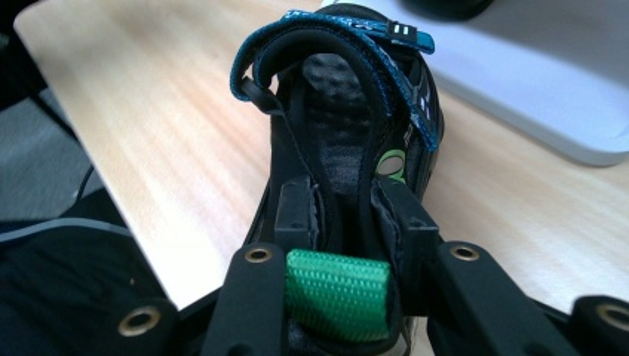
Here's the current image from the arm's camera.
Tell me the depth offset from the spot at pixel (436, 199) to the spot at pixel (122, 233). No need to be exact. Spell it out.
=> One hundred millimetres.
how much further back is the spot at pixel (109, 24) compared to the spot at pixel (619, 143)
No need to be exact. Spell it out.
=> One hundred sixty-seven millimetres.
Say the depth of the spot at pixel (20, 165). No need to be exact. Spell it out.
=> One thousand two hundred thirty-seven millimetres.
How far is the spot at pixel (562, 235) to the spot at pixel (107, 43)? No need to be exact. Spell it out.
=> Three hundred ninety-eight millimetres.
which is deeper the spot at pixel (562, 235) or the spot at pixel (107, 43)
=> The spot at pixel (107, 43).
